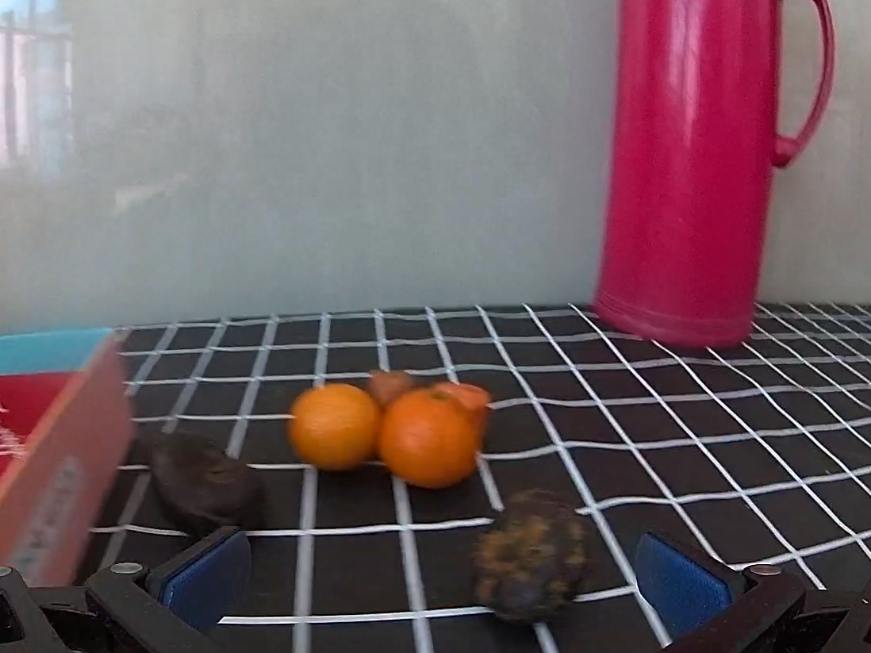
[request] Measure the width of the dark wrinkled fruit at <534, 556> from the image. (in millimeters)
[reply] 41
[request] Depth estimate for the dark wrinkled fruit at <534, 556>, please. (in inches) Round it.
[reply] 7
